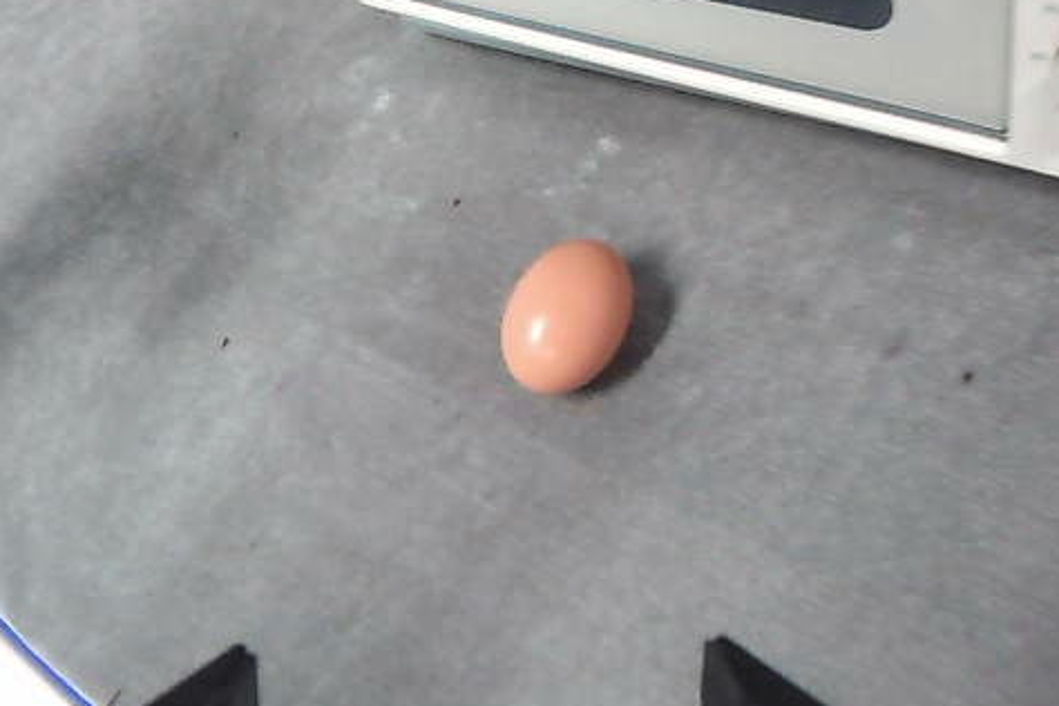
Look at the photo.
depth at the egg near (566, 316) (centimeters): 34.2
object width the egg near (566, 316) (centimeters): 4.3
